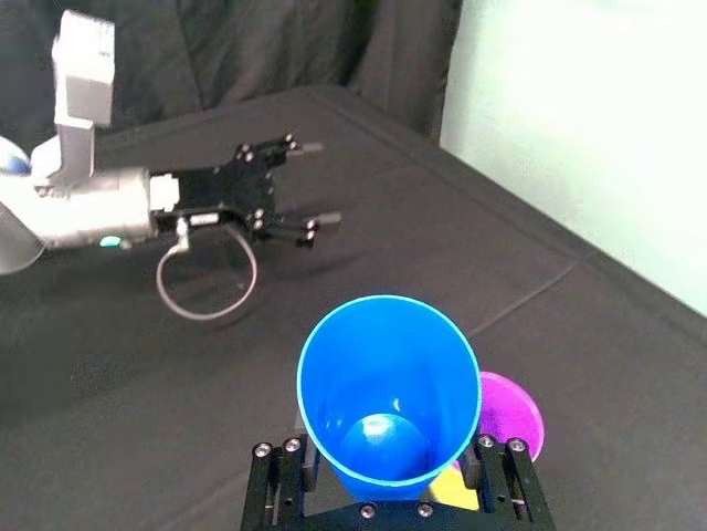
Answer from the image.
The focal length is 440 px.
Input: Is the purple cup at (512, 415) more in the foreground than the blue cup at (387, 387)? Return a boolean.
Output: false
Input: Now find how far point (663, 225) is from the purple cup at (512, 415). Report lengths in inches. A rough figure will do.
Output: ~23 inches
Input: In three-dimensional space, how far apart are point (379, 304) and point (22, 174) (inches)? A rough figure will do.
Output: ~12 inches
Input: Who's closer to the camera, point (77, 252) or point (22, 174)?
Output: point (22, 174)
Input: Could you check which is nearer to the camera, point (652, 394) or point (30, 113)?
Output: point (652, 394)
